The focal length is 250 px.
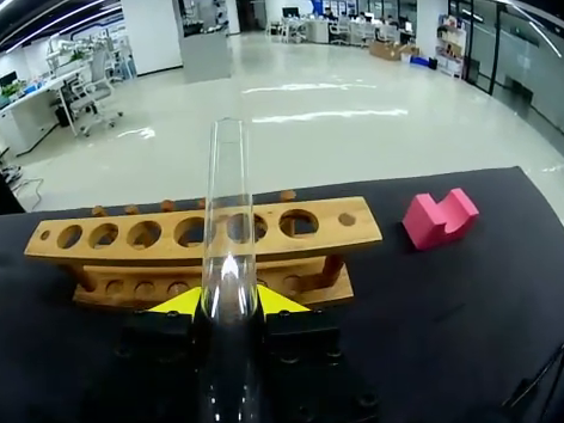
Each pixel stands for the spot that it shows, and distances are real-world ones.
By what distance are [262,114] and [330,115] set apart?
682 millimetres

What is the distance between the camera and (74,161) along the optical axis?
1769 millimetres

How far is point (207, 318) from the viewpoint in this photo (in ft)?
0.292

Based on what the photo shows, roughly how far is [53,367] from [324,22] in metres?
6.759

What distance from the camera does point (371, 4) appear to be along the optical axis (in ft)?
15.584

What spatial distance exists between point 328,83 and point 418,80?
2.110m

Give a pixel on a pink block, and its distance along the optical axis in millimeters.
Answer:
[437, 218], 208 millimeters

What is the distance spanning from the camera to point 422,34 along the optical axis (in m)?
4.080

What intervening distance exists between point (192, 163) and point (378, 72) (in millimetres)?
3745

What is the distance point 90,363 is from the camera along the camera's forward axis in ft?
0.428

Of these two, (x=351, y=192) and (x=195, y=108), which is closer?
(x=351, y=192)

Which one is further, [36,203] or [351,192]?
[36,203]

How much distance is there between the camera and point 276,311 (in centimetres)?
8.9

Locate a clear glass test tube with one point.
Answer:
(228, 218)

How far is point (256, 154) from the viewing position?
71.70 inches

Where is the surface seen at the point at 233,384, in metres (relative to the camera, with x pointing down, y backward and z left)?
(0.065, -0.077, 0.015)

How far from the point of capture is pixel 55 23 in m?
2.691

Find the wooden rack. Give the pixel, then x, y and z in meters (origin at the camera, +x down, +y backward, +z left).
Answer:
(371,231), at (0.011, -0.137, -0.051)

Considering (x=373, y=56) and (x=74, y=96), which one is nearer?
(x=74, y=96)

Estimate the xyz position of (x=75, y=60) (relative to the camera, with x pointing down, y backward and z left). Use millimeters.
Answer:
(-2431, -2451, 3164)
